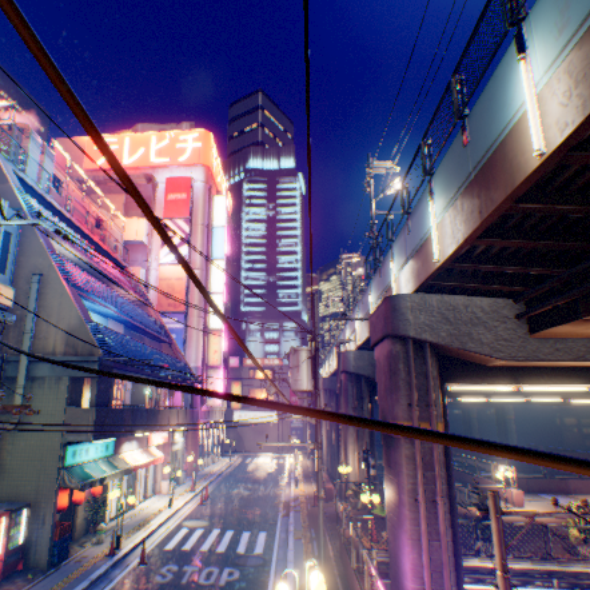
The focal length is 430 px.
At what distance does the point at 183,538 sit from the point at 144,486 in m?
7.81

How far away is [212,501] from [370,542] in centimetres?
1251

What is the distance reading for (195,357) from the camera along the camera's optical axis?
36999 millimetres

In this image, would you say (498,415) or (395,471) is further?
(498,415)

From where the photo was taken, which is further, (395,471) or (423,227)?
(395,471)

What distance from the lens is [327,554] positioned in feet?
54.7

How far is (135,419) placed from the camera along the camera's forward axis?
19.0 meters

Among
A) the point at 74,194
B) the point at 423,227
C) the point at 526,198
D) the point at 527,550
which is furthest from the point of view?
the point at 74,194

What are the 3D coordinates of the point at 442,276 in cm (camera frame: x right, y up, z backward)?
(455, 56, -1414)

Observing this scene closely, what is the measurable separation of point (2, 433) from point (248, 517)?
13.4 m

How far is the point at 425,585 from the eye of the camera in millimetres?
12910

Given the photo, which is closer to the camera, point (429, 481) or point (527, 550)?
point (429, 481)

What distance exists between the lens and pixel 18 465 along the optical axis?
47.6 ft

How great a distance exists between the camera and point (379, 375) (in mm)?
16596

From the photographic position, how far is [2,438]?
48.3ft

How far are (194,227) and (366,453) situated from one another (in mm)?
26596

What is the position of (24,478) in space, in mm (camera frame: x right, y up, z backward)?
(-9852, -6680, -14391)

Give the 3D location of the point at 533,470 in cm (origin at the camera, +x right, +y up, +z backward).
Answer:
(2229, -1672, -4341)

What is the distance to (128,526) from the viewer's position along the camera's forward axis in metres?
19.1

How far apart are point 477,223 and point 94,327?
1441 cm

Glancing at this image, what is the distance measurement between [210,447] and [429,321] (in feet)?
108

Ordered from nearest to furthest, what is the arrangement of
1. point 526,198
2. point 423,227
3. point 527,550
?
point 526,198 < point 423,227 < point 527,550

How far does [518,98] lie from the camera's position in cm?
800
